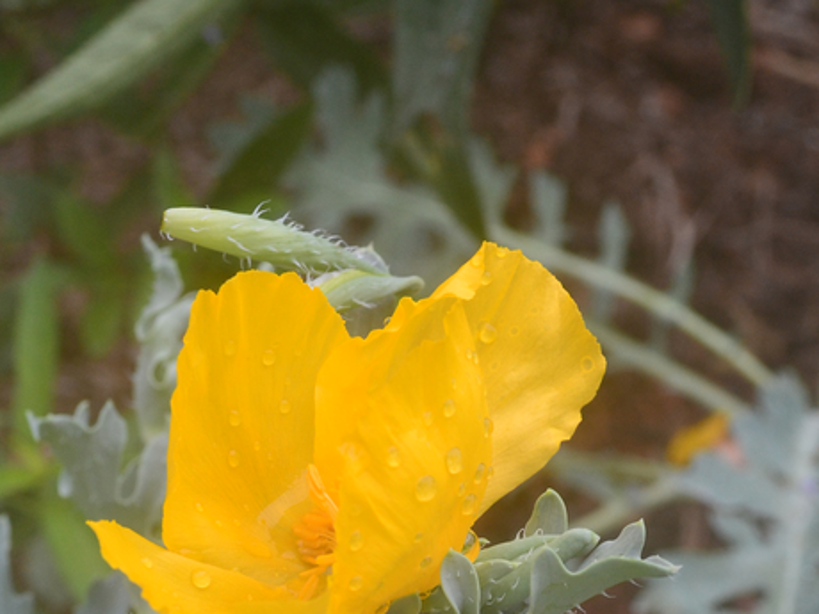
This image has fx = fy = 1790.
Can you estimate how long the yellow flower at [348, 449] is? Estimated 5.7 cm.
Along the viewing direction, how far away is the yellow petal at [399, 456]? That's 18.6 cm.
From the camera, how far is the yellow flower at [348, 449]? It's about 19.0 cm away.
